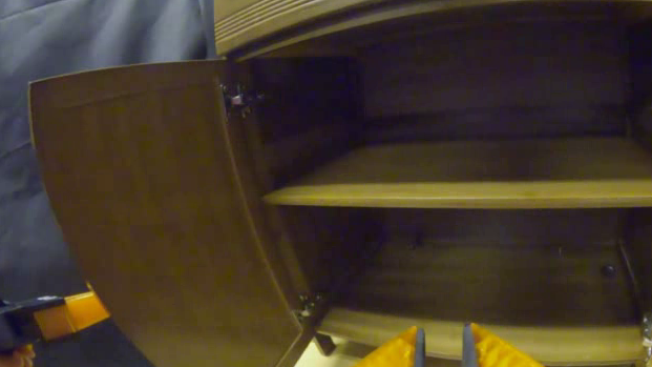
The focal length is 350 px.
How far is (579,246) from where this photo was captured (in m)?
0.566

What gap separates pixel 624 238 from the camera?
0.465m

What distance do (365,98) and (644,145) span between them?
54.3cm

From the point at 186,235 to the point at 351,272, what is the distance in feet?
1.314

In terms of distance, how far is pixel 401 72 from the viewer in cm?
62.7

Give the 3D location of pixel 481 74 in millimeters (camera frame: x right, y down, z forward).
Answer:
(272, -233, 542)

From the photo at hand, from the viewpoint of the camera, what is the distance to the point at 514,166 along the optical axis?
388 millimetres

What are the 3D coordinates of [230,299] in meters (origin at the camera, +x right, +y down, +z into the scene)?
(-0.137, 0.168, 0.418)

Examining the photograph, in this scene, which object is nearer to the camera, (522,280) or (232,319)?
(232,319)

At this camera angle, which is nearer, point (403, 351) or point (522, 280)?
point (403, 351)

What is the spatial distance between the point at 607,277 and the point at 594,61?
466mm

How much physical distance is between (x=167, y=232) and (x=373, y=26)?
0.354m

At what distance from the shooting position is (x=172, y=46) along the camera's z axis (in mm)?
786

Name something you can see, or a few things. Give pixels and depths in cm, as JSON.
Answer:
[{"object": "shoe cabinet", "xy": [474, 172], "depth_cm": 40.2}]

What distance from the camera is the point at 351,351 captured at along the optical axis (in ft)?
1.937

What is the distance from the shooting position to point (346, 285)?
66.9 centimetres

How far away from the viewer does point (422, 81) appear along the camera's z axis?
611 millimetres

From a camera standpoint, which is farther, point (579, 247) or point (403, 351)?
point (579, 247)
